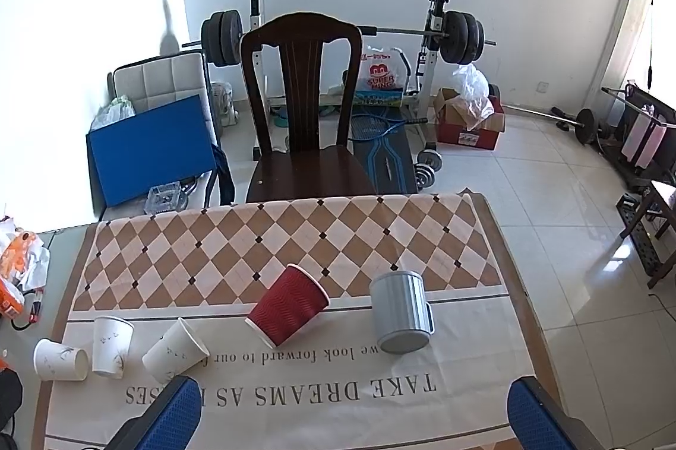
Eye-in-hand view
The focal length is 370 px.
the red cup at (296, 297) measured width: 76 mm.
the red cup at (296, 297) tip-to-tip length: 113 mm.
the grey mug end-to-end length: 123 mm.
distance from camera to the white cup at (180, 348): 483 mm.
